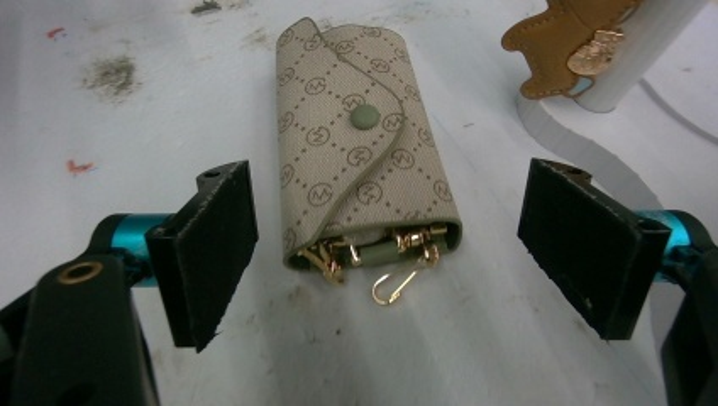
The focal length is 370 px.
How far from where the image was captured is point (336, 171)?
12.0 centimetres

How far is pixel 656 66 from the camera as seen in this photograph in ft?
0.630

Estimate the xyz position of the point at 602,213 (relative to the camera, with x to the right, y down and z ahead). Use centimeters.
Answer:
(5.3, 0.2, 7.9)

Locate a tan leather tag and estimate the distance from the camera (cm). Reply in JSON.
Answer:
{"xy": [574, 39], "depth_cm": 13.3}

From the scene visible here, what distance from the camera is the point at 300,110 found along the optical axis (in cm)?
13.7

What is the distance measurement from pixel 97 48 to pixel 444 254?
204 mm

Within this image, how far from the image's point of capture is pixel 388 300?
0.423 feet

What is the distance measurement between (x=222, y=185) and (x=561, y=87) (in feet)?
0.452

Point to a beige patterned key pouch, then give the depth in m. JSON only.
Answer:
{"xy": [359, 153], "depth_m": 0.123}

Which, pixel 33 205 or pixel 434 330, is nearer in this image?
pixel 434 330

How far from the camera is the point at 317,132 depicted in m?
0.130

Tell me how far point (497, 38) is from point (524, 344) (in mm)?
161

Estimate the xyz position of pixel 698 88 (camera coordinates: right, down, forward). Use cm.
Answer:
(17.1, -5.8, 18.3)

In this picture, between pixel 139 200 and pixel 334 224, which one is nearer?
pixel 334 224

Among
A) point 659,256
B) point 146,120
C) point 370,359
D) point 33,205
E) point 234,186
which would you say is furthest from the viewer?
point 146,120

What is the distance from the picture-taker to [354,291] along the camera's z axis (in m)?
0.131

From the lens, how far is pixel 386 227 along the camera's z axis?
0.398 ft

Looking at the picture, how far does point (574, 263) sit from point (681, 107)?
13.0 centimetres

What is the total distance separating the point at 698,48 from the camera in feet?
0.656
